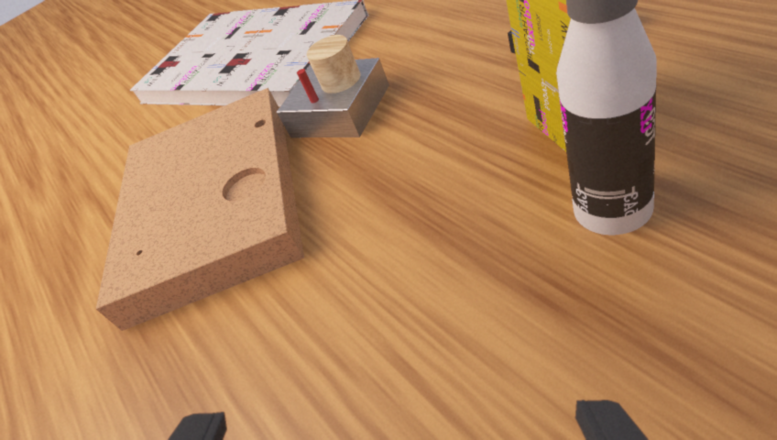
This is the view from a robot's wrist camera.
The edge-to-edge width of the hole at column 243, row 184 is 37 millimeters.
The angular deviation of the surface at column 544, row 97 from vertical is 0 degrees.
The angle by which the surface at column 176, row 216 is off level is 0 degrees.
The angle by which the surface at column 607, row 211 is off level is 90 degrees.
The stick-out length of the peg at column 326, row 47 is 33 millimeters.
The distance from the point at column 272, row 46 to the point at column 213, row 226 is 275 millimeters.
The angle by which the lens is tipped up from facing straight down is 47 degrees.
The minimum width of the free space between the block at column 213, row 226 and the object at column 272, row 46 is 7 millimeters.
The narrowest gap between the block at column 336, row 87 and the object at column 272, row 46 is 14 millimeters.
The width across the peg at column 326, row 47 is 36 millimeters.
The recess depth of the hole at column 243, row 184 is 7 millimeters.
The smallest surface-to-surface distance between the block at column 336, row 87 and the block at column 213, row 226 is 5 millimeters.
